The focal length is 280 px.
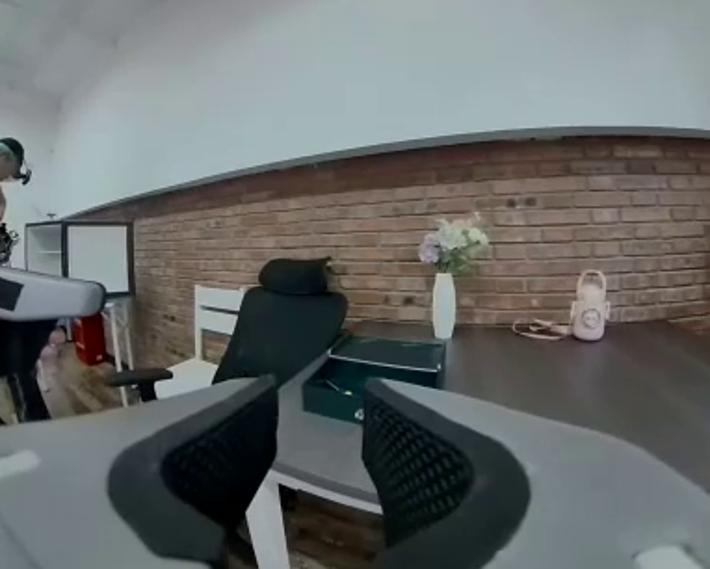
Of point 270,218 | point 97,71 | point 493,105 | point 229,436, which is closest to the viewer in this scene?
point 229,436

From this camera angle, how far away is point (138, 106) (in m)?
1.334

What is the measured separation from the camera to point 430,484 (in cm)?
7.7

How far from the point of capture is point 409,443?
0.086m

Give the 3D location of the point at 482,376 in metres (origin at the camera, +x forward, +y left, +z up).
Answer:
(0.625, -0.294, -0.215)

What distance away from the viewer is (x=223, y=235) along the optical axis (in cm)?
134.4

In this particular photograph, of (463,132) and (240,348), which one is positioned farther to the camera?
(240,348)

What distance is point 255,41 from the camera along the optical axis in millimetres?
993

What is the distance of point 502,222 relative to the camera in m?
0.931

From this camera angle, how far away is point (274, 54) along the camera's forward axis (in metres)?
0.974

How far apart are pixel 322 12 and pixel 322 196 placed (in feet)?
2.731

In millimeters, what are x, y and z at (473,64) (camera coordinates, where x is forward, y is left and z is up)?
(749, -419, 719)

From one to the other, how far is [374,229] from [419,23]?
2.674 ft

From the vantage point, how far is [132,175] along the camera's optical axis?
4.609 ft

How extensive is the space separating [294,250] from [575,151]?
1.171 meters

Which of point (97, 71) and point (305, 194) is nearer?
point (305, 194)

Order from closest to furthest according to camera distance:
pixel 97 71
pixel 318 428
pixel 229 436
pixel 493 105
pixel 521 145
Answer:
pixel 229 436
pixel 318 428
pixel 493 105
pixel 521 145
pixel 97 71

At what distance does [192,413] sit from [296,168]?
4.052ft

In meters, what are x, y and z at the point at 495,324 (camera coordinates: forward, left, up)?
(0.983, -0.506, -0.151)

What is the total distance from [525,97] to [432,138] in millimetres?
337

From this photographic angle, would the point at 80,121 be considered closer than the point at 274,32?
No

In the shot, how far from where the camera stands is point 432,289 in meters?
1.043

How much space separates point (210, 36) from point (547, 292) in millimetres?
2035
